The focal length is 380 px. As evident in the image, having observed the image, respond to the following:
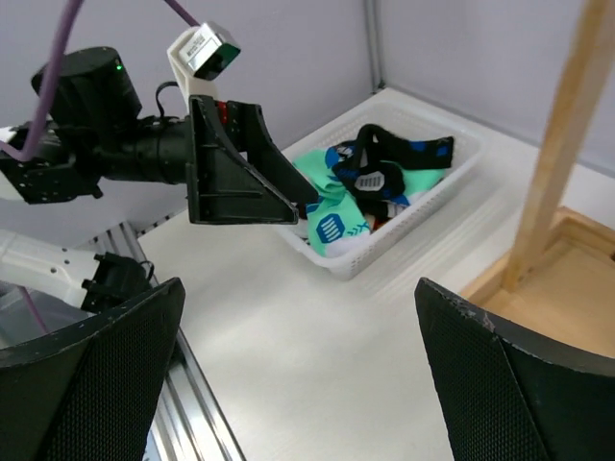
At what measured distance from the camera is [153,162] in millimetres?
343

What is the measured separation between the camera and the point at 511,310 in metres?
0.500

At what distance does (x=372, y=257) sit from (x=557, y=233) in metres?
0.267

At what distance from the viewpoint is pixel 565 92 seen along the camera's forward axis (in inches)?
11.88

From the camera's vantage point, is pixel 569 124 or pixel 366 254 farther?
pixel 366 254

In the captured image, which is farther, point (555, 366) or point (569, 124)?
point (569, 124)

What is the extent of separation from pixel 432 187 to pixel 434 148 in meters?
0.074

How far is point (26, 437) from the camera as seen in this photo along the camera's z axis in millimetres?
66

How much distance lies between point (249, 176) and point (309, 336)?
1.046 feet

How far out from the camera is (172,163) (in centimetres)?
33.9

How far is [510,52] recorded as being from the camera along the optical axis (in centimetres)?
66.8

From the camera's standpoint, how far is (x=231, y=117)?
35.9 centimetres

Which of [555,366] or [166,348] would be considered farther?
[166,348]

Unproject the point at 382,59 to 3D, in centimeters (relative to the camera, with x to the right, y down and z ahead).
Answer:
(19.3, -44.6, 95.5)

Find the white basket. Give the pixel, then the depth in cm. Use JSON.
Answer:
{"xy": [396, 227], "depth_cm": 52.2}

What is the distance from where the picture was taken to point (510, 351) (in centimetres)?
8.2

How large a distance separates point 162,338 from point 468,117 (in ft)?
2.851

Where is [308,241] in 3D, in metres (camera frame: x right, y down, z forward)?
(0.002, 0.013, 0.637)
